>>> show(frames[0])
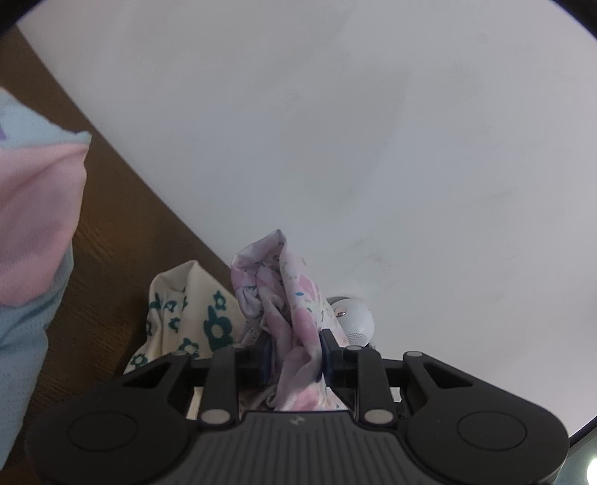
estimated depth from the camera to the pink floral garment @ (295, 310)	13.4 cm
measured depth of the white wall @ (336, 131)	23.8 cm
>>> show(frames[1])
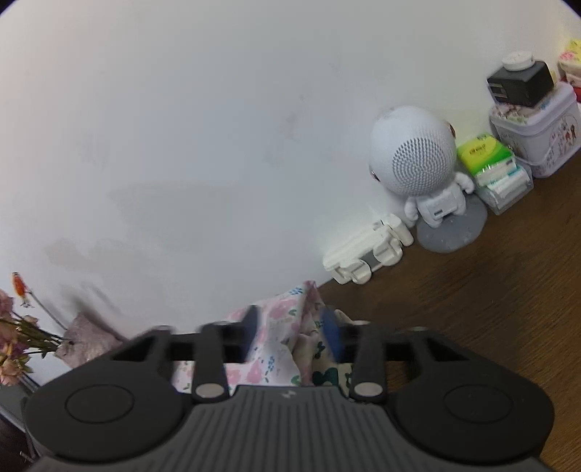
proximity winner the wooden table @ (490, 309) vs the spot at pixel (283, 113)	the wooden table @ (490, 309)
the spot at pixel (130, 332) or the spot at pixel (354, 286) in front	the spot at pixel (354, 286)
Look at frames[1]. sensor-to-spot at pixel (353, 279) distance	29.8 cm
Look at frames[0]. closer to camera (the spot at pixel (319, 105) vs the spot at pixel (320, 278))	the spot at pixel (319, 105)
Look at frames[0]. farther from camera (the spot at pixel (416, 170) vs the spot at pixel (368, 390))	the spot at pixel (416, 170)
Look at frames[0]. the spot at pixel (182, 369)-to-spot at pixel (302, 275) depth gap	6.9 cm
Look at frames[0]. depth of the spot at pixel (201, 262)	27.3 cm
